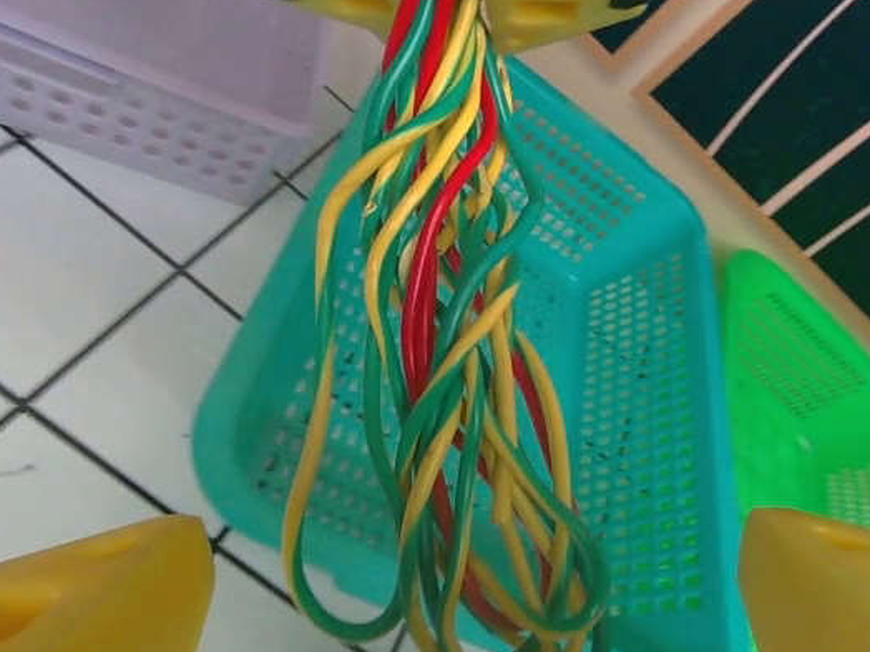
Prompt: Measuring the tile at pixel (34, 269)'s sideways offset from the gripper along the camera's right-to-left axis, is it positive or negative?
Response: positive

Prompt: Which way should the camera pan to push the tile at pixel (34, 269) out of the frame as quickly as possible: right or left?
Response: right

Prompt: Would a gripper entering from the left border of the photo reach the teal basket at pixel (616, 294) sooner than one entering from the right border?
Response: no

